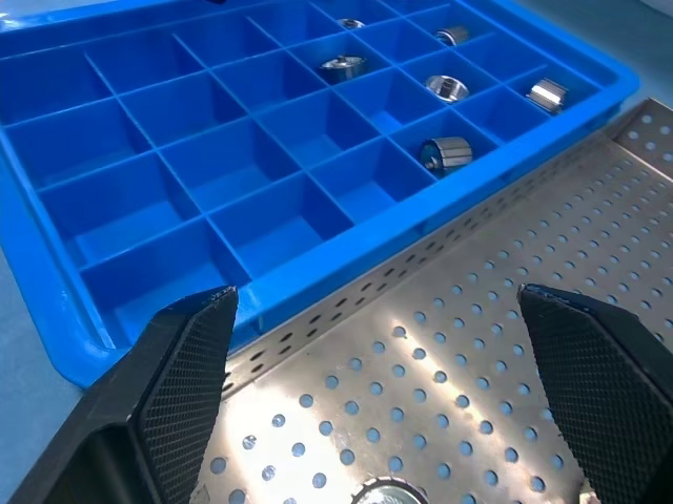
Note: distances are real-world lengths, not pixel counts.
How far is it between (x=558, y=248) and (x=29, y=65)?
346 mm

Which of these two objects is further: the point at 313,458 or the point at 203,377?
the point at 313,458

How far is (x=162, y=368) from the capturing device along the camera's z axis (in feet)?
0.216

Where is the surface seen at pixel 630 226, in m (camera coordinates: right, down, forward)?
(0.213, -0.017, 0.293)

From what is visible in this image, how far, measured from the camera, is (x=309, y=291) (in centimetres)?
16.5

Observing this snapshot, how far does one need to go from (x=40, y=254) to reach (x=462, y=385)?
0.195 meters

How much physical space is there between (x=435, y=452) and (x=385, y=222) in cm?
10.9

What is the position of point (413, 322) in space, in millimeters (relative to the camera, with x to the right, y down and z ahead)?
(45, 40, 226)

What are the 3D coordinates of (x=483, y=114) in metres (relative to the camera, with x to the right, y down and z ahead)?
(0.111, -0.098, 0.302)

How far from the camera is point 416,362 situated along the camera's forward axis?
0.214m

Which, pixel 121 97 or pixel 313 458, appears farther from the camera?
pixel 121 97

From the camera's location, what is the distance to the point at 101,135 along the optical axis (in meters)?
0.245

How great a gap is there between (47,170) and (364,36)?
0.787ft

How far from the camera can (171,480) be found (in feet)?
0.215

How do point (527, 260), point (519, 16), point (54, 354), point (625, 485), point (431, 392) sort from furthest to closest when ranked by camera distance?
point (519, 16) > point (527, 260) > point (431, 392) > point (54, 354) > point (625, 485)

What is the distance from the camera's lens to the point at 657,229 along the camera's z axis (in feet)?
0.965

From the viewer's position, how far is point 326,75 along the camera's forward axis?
0.302m

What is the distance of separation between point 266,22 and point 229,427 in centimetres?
29.2

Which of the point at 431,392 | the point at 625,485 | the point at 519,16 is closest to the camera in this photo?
the point at 625,485

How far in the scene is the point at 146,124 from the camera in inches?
10.15

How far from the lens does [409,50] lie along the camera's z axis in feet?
1.116

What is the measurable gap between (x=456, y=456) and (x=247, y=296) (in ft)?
0.406

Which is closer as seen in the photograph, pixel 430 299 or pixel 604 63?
pixel 430 299
